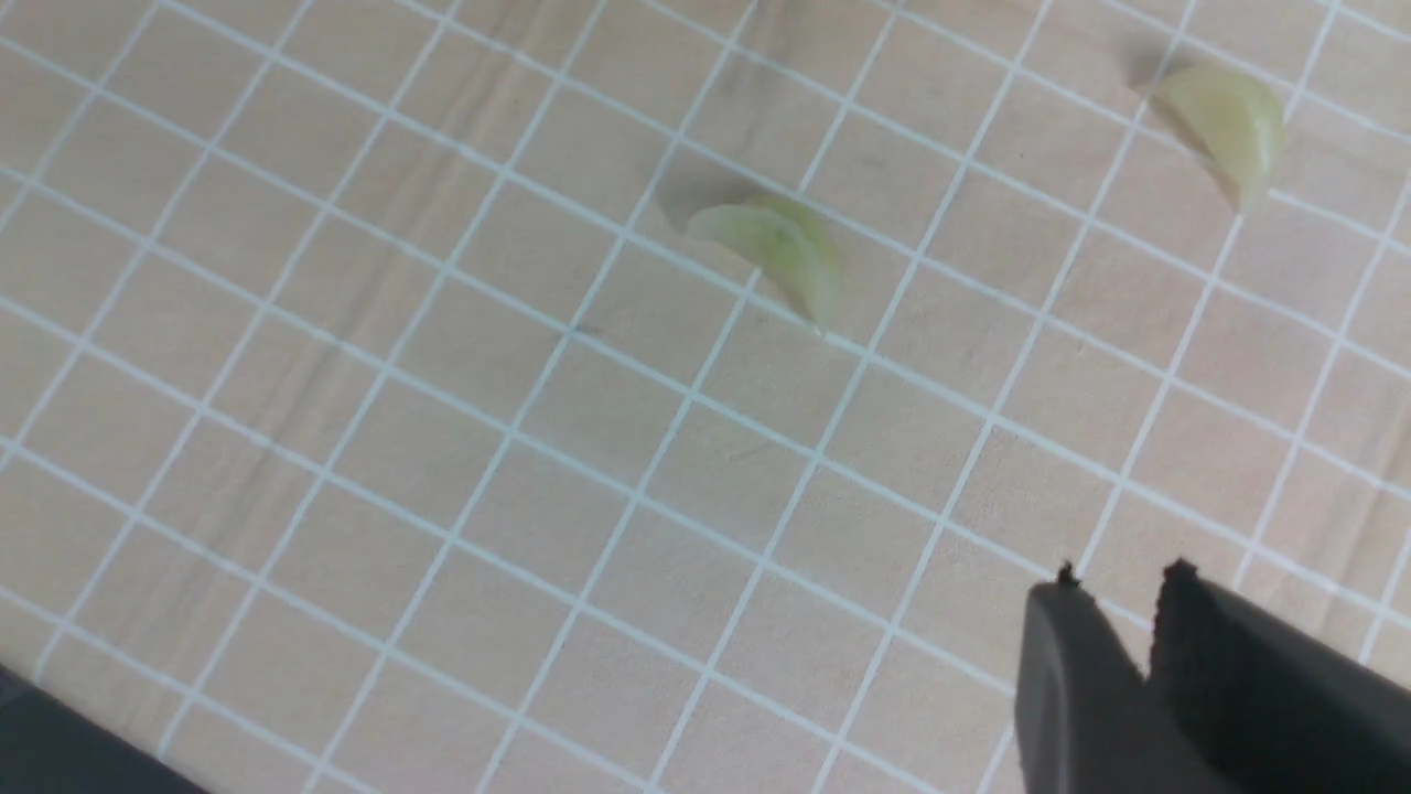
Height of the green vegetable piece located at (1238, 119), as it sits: 0.016 m
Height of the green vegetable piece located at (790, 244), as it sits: 0.029 m
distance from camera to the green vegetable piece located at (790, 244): 0.332 m
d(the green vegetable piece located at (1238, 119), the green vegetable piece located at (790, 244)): 0.168 m
